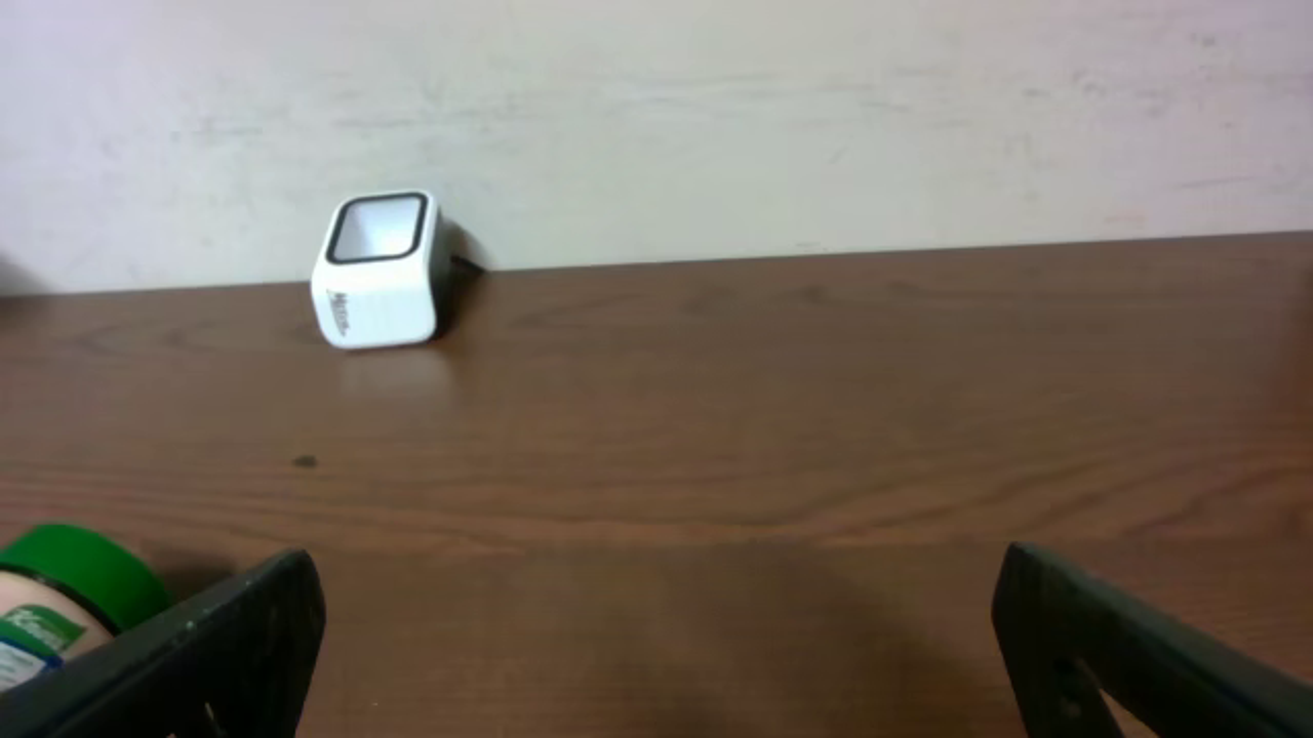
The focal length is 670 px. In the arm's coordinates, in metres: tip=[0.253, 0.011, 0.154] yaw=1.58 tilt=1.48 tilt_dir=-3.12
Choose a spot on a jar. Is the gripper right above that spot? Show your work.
Jar: pixel (78, 587)
Spot straight below the gripper: below the picture
Offset right in the picture ≈ -0.227 m
Offset up in the picture ≈ 0.108 m
Picture right, in the arm's axes = (cos(yaw), sin(yaw)) = (cos(1.58), sin(1.58)) = (-0.009, 1.000)
Picture up, in the arm's axes = (-sin(yaw), cos(yaw)) = (-1.000, -0.009)
Move = offset right × picture right + offset up × picture up = -0.227 × (-0.009, 1.000) + 0.108 × (-1.000, -0.009) = (-0.106, -0.228) m
Target = tip + move = (0.253, 0.011) + (-0.106, -0.228) = (0.147, -0.217) m
Distance to move = √((-0.106)² + (-0.228)²) = 0.251 m
Lined up (within 0.02 m)? 0.251 ≥ 0.02, so no
